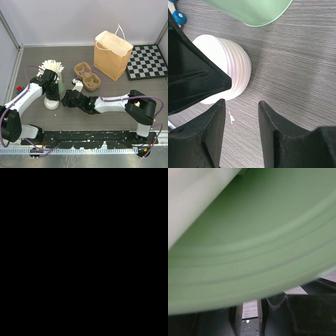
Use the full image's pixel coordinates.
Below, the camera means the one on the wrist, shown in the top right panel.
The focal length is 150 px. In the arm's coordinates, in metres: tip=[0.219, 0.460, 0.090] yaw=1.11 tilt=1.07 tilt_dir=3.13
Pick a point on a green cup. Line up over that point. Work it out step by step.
Green cup: pixel (252, 10)
Spot straight below the gripper: (274, 100)
Error right in the picture ≈ -0.003 m
Error up in the picture ≈ 0.106 m
Picture right, in the arm's axes = (cos(yaw), sin(yaw)) = (cos(1.11), sin(1.11)) = (0.445, 0.896)
Picture up, in the arm's axes = (-sin(yaw), cos(yaw)) = (-0.896, 0.445)
Move = error right × picture right + error up × picture up = -0.003 × (0.445, 0.896) + 0.106 × (-0.896, 0.445) = (-0.096, 0.044) m
New position = tip + move = (0.219, 0.460) + (-0.096, 0.044) = (0.123, 0.504) m
Distance to move = √((-0.096)² + 0.044²) = 0.106 m
Lined up before moving (within 0.02 m)? 0.106 ≥ 0.02, so no
